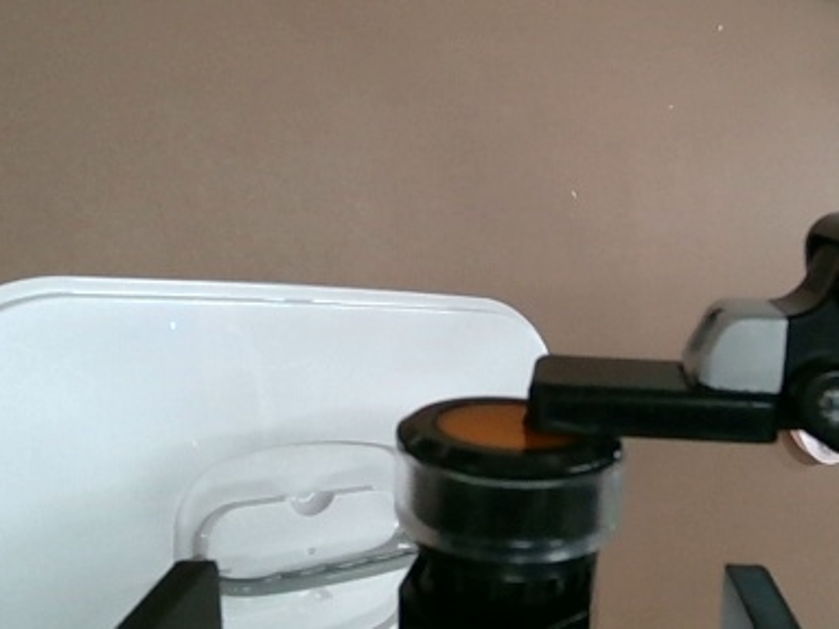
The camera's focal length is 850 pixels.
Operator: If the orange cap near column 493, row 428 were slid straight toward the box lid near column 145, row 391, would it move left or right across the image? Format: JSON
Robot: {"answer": "left"}
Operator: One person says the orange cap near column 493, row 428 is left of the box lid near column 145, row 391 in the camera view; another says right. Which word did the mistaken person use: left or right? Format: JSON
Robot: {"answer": "left"}
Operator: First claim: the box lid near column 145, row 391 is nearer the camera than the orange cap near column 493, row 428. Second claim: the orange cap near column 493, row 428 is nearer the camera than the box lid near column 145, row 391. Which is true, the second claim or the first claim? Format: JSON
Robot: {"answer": "the second claim"}
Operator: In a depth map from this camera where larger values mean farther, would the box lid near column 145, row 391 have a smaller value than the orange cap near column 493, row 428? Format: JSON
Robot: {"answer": "no"}
